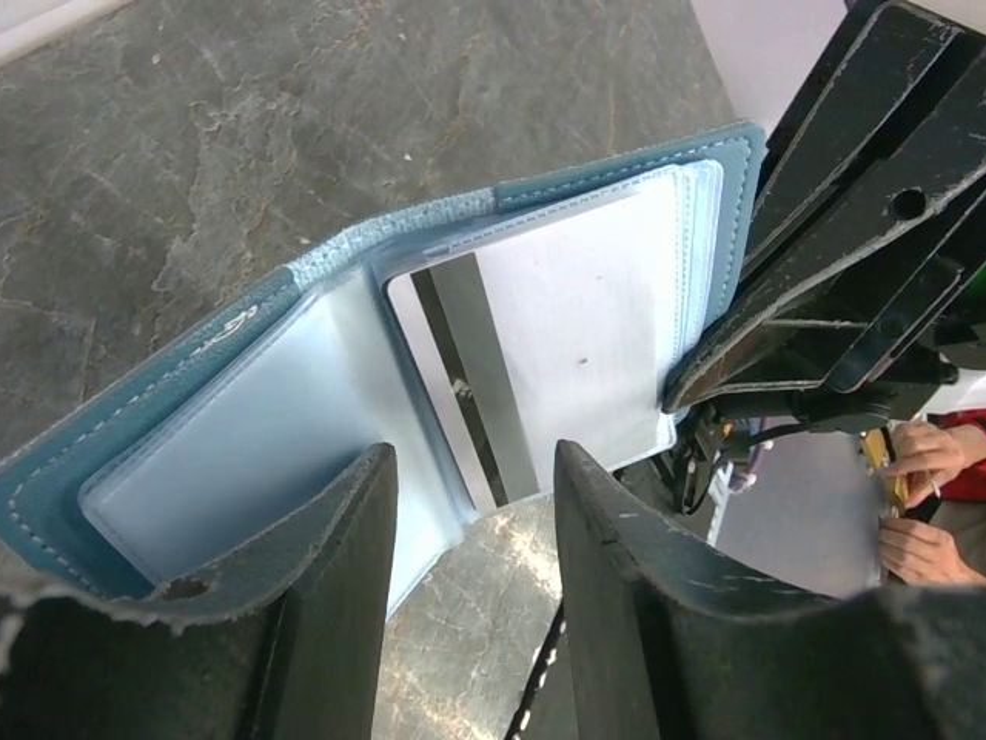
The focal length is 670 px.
I need to center on the card holder at <33, 489>. Shift left or right?
The card holder at <33, 489>? left.
What depth does the camera see the card holder at <33, 489> at? Round it.
About 10 cm.
